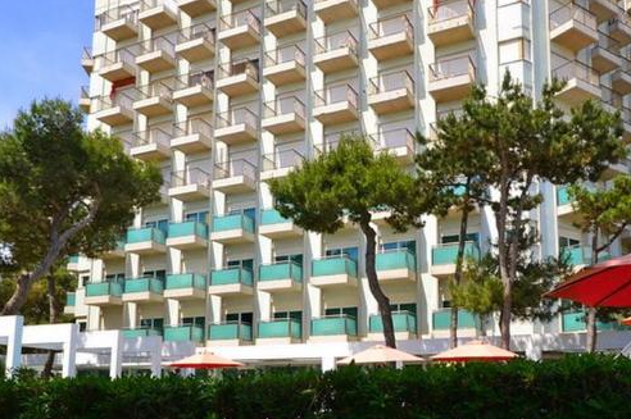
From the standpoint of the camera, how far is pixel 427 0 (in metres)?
33.4

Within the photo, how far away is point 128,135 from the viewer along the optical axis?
42118 mm

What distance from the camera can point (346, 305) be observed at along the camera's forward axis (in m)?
31.8

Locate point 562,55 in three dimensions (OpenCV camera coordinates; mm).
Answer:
(10410, -6455, 31226)

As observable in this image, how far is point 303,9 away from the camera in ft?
120

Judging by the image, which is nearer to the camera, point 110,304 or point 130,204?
point 130,204

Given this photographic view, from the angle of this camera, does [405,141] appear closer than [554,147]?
No

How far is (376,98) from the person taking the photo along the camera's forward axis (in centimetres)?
3242

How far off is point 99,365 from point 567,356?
105 feet

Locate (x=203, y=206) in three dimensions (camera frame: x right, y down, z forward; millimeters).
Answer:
(-5675, -98, 38074)

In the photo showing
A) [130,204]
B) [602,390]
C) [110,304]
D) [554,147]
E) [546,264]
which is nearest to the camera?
[602,390]

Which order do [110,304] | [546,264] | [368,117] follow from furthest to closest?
[110,304]
[368,117]
[546,264]

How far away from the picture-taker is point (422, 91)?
32229 mm

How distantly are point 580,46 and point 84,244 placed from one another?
2251 cm

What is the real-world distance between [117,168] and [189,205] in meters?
12.1

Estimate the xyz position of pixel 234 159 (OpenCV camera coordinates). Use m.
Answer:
(-4.02, -2.46, 37.32)

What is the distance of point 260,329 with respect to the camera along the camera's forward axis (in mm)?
32535

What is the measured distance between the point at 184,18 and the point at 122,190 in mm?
17917

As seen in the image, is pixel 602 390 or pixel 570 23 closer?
pixel 602 390

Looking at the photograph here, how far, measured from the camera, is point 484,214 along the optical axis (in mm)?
29005

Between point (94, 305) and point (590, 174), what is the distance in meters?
28.3

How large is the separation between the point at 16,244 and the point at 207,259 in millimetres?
9345

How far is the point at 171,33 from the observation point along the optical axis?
4224cm
